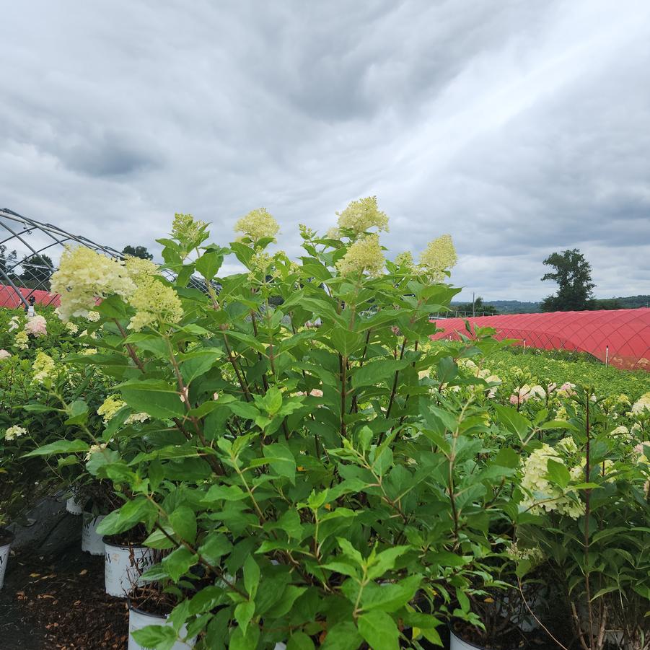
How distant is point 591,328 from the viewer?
21.0m

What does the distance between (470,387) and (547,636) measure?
155 centimetres

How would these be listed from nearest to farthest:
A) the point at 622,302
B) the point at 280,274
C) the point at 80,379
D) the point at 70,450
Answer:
1. the point at 70,450
2. the point at 280,274
3. the point at 80,379
4. the point at 622,302

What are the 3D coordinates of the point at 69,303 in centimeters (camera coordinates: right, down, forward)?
(-78, -7, 142)

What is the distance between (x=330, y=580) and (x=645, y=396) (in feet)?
7.20

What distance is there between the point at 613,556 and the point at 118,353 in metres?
1.78

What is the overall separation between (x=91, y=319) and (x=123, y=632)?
2156mm

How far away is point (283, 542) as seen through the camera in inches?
45.1

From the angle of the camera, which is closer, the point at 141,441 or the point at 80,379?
the point at 141,441

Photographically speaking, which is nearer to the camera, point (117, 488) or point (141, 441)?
point (117, 488)

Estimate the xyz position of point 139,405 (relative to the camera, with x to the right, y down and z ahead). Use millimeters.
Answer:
(-494, 215, 1238)

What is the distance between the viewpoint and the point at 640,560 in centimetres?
144

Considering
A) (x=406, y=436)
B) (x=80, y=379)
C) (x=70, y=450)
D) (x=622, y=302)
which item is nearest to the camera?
(x=70, y=450)

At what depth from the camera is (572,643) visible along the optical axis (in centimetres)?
181

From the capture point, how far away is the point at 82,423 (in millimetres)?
1624

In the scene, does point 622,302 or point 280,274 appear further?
point 622,302

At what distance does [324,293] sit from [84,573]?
298 centimetres

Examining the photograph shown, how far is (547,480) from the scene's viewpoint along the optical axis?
1563 mm

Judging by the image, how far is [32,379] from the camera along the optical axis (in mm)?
3264

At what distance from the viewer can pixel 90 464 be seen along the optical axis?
4.99ft

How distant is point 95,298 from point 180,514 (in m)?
0.71

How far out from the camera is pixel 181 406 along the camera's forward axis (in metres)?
1.31

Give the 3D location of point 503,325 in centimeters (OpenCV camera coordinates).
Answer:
(1028, 4, 2680)
